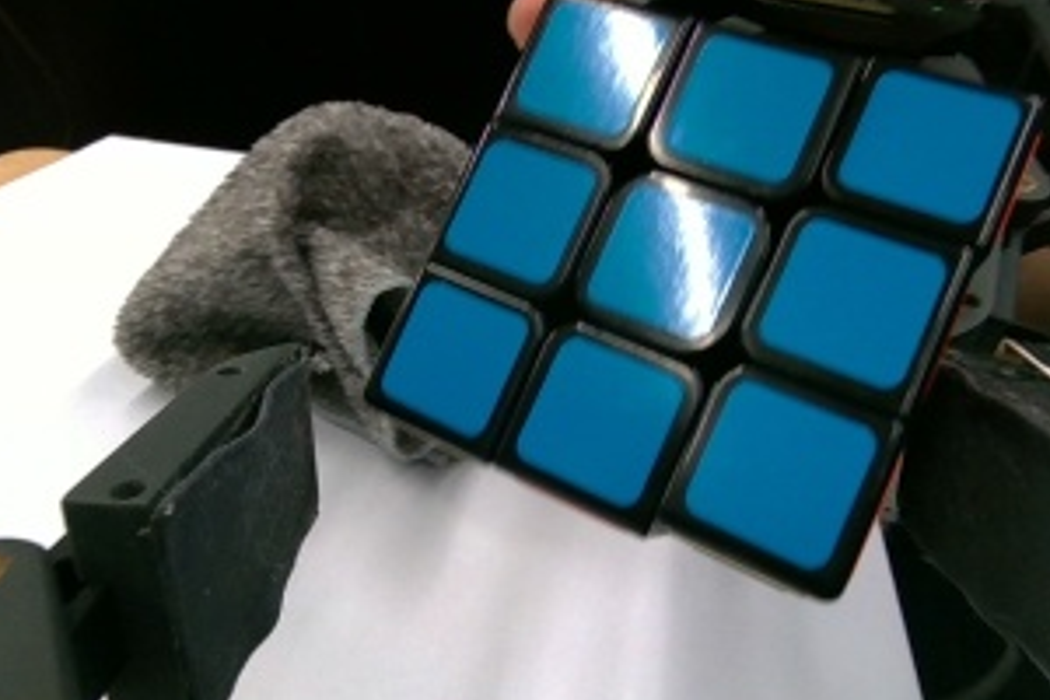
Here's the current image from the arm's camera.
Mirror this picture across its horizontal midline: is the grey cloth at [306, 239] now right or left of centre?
left
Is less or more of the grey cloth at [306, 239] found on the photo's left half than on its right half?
more
